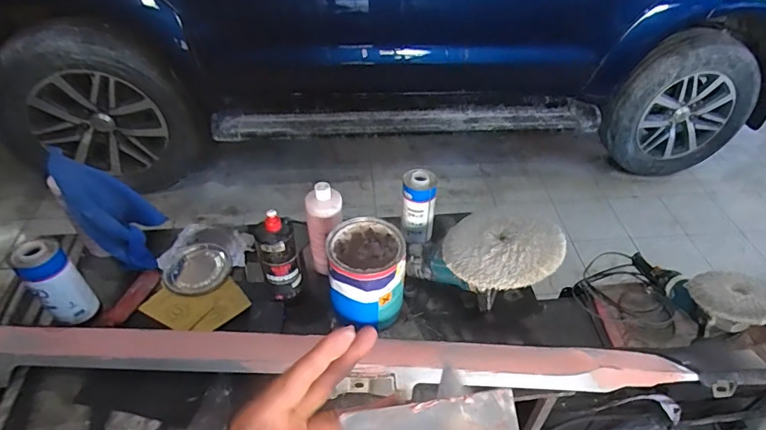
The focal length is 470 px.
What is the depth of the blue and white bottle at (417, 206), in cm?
116.5
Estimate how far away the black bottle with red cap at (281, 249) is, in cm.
98.8
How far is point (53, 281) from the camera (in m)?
0.914
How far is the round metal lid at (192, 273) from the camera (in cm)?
112.7
